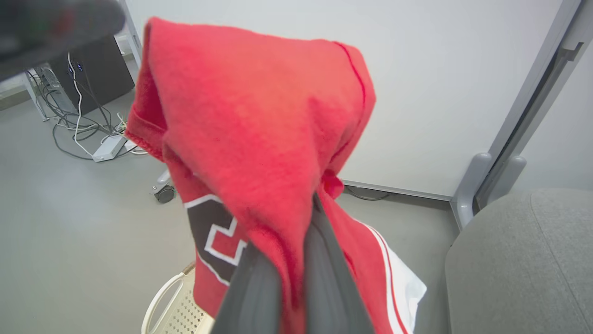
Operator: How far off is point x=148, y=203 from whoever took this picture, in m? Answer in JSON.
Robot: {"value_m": 0.795}
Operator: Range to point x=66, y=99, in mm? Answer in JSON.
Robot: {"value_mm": 1346}
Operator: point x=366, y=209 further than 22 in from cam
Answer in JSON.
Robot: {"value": true}
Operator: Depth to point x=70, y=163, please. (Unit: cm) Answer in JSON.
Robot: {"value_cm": 101.5}
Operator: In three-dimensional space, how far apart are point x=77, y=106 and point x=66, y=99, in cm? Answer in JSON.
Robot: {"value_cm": 7.3}
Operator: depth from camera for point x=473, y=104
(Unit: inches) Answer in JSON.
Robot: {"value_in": 19.1}
